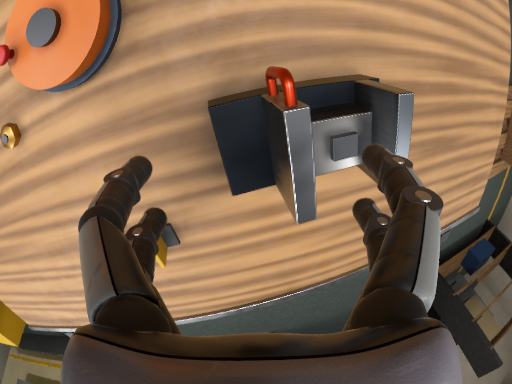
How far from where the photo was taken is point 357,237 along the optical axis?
52.0 centimetres

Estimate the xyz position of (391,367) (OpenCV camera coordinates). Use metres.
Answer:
(0.020, 0.026, 0.024)

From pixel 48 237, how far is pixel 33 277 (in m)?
0.211

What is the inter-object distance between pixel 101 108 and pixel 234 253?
35.5cm

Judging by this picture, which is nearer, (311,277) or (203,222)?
(203,222)

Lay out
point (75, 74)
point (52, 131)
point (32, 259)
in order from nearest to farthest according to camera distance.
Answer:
1. point (75, 74)
2. point (52, 131)
3. point (32, 259)

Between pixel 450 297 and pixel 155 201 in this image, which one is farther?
pixel 450 297

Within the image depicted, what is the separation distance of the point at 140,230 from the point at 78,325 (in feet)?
2.575

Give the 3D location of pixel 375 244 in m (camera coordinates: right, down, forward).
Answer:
(0.060, 0.026, 0.106)

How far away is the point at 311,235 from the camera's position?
0.479 meters

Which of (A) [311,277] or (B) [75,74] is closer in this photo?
(B) [75,74]

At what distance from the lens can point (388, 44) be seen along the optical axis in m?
0.292

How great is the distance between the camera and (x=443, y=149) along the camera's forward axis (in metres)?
0.436

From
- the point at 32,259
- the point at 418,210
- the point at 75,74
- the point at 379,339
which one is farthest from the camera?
the point at 32,259

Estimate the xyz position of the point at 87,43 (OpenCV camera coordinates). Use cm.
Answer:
(-19.2, -16.9, 18.2)

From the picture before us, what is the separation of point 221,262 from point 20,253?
51.3 cm

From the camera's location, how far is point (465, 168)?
1.627 feet

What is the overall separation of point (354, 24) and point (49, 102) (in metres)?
0.471

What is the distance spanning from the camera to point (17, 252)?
350 millimetres

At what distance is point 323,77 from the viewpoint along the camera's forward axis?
1.020 ft

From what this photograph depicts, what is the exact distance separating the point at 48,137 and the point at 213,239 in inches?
13.64

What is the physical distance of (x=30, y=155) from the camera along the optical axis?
0.265 m

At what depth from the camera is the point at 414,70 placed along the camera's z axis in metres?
0.323
